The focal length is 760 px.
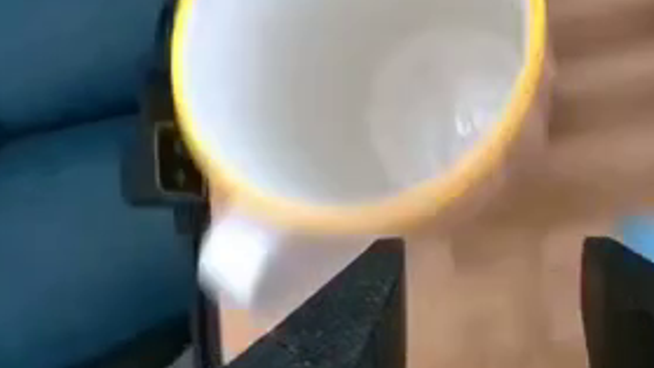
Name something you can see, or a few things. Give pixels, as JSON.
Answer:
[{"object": "yellow-rimmed mug", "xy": [362, 24]}]

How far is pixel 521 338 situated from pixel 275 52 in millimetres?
126

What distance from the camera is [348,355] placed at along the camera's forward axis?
0.071 m

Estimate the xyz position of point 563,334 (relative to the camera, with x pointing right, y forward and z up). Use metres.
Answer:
(0.077, 0.239, -0.049)

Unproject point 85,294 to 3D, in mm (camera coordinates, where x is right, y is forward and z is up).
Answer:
(-198, 671, -91)

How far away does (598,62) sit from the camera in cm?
24.0

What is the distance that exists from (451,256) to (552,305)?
37mm

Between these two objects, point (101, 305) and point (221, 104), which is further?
point (101, 305)

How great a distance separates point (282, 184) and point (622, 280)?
0.098 metres

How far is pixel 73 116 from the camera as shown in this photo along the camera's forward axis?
27.86 inches

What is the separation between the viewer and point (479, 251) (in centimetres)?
25.1

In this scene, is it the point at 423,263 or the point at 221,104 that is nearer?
the point at 221,104

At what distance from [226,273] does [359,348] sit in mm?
113

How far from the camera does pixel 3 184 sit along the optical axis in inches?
26.76

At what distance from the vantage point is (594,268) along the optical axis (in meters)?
0.096

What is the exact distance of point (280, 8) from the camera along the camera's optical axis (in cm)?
18.3

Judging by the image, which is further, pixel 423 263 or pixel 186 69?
pixel 423 263

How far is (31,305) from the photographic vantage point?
2.194ft
